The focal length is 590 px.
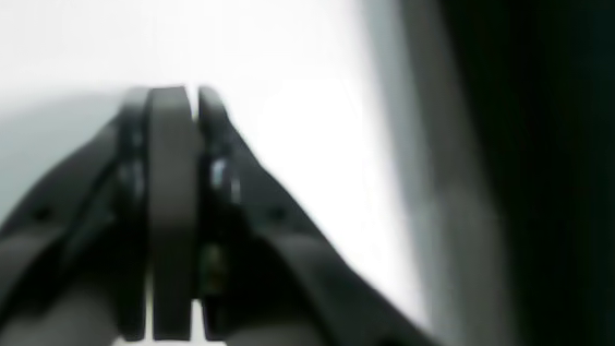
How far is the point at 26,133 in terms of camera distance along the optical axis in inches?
4.65

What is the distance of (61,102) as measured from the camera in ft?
0.395

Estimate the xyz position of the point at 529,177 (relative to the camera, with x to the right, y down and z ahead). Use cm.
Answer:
(4.9, 0.0, 15.4)

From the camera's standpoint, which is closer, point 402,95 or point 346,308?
point 346,308

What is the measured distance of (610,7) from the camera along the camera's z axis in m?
0.156

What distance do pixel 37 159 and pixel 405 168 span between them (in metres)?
0.083

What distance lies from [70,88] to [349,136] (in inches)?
2.51

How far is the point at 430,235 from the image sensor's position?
146mm

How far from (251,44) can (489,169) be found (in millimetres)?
63

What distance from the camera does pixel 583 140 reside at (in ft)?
0.503

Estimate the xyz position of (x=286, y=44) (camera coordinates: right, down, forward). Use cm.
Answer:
(-0.5, -2.9, 13.6)

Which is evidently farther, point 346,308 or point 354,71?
point 354,71

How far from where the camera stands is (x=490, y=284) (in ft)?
0.496

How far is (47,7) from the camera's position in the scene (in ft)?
0.392

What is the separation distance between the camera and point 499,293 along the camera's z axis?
0.152 m

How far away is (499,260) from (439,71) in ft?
0.149

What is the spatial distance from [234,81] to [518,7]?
69 millimetres

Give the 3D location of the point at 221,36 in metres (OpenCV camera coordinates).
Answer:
(-0.019, -0.031, 0.131)

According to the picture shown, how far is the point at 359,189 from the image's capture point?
141mm

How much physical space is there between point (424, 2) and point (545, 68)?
3.1 cm
